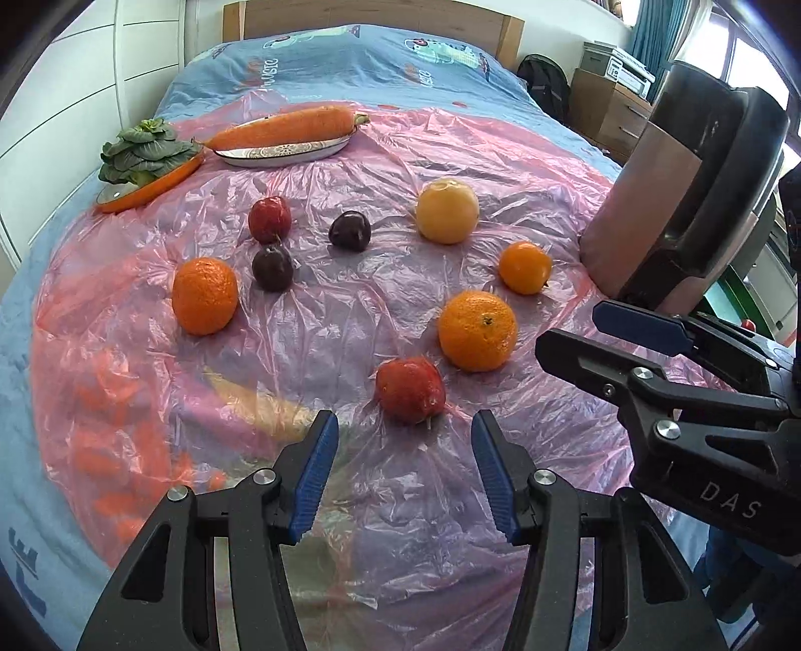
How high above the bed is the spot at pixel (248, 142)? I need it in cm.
2.1 cm
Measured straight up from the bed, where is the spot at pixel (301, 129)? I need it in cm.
2.3 cm
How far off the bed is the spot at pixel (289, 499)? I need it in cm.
5.0 cm
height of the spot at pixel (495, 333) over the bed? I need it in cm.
1.7 cm
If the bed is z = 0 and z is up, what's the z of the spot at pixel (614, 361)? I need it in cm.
6.9 cm
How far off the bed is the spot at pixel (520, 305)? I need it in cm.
0.0 cm
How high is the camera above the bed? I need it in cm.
13.5 cm
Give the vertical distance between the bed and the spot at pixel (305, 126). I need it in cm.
2.7 cm
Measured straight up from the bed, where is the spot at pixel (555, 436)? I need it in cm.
0.0 cm
